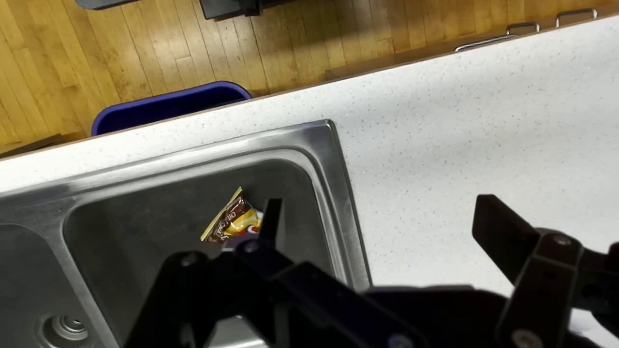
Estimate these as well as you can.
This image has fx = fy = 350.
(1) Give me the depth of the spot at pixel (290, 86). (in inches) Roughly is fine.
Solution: I'd say 51 inches.
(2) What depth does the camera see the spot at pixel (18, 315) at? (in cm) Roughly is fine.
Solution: Approximately 64 centimeters.
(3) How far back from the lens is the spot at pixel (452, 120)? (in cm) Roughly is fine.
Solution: About 47 centimeters from the camera.
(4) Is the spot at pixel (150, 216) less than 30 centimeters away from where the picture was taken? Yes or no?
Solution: no
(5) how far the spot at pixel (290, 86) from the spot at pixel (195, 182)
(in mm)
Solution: I get 781 millimeters.
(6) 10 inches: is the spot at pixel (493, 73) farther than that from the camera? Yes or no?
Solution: yes
